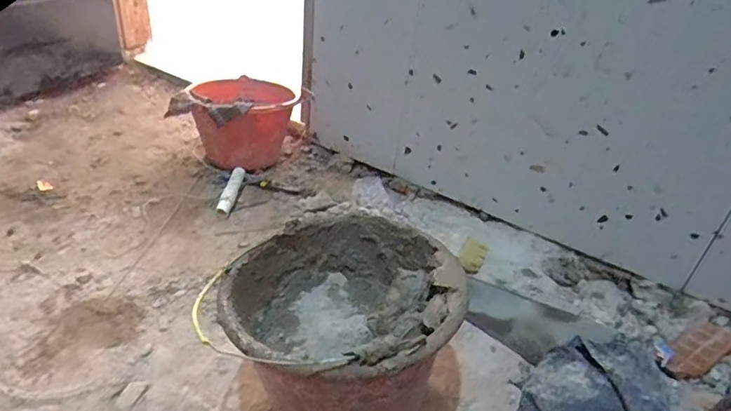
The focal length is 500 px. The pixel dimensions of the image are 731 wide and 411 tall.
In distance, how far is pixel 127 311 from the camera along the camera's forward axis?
0.783m

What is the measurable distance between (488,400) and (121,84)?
1361 millimetres

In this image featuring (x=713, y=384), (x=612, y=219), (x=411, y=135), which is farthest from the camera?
(x=411, y=135)

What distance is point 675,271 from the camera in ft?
2.862

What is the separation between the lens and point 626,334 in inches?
33.19

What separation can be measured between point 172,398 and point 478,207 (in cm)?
67.0

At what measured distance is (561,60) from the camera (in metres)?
0.843

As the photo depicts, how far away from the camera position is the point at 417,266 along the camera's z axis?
681 millimetres

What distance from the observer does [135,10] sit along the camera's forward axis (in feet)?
5.251

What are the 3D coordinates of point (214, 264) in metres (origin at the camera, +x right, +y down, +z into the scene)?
(-0.268, 0.105, 0.894)

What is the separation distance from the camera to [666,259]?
0.876m

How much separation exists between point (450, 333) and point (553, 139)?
0.533 meters

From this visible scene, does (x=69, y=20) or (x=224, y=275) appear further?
(x=69, y=20)

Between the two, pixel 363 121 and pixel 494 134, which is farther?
pixel 363 121

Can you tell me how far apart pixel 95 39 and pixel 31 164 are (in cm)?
53.7

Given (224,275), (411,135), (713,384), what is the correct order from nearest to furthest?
(224,275) < (713,384) < (411,135)

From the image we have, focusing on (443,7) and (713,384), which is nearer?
(713,384)

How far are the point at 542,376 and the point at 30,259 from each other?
2.768 ft

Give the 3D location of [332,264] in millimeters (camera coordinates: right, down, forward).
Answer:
(-47, 85, 728)

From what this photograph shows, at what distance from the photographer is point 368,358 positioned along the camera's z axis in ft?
1.543

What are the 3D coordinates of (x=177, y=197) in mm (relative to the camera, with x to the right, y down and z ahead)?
(-392, -17, 1051)

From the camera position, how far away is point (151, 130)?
128.3 cm

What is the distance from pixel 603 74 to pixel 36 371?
0.952 metres
